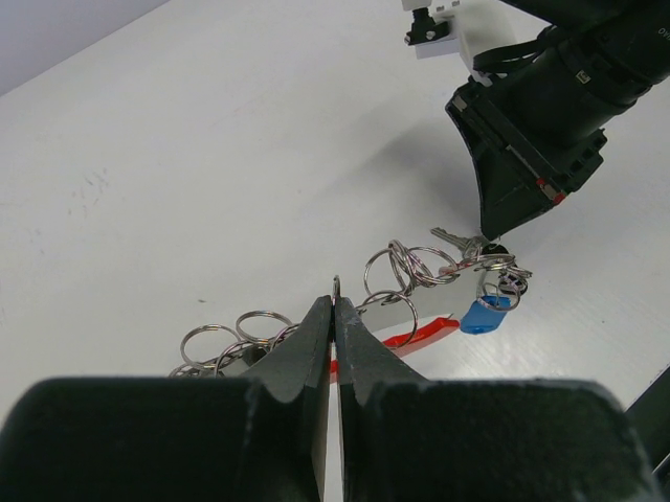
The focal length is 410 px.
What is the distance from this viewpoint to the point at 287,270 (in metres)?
0.355

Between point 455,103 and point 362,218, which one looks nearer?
point 455,103

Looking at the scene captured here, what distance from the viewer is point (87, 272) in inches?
14.89

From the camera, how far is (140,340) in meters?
0.343

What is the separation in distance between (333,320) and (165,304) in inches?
10.92

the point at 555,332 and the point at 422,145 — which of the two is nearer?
the point at 555,332

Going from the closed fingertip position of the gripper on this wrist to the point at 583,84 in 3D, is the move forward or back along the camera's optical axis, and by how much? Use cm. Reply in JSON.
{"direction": "forward", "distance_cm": 7.0}

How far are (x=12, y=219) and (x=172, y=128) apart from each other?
0.612 feet

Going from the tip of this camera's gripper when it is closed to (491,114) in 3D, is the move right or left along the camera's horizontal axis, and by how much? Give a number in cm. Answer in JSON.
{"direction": "right", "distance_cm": 9.9}

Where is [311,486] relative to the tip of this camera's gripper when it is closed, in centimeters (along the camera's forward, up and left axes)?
(-8.0, -2.2, 0.3)

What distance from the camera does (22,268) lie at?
389 millimetres

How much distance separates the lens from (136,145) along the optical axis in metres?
0.444

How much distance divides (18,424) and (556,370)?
0.325m

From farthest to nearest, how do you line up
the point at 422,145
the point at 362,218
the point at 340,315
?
1. the point at 422,145
2. the point at 362,218
3. the point at 340,315

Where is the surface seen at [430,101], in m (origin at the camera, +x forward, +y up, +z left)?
(0.418, 0.159, -0.095)

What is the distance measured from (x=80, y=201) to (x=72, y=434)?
46.3 cm

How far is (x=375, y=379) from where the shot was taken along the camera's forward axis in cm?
7.7

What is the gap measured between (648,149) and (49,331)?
1.813 feet

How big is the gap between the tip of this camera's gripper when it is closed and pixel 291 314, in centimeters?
19.3

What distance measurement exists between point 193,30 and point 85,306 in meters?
0.376

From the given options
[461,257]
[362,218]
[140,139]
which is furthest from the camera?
[140,139]

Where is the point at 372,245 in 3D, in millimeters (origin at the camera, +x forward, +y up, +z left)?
(355, 11, -30)

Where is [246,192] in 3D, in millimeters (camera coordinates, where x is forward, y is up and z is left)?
(397, 62, 88)

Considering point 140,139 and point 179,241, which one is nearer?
point 179,241

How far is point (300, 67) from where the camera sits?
0.466m

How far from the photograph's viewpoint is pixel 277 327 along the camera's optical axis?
33.3 centimetres

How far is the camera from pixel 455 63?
17.19 inches
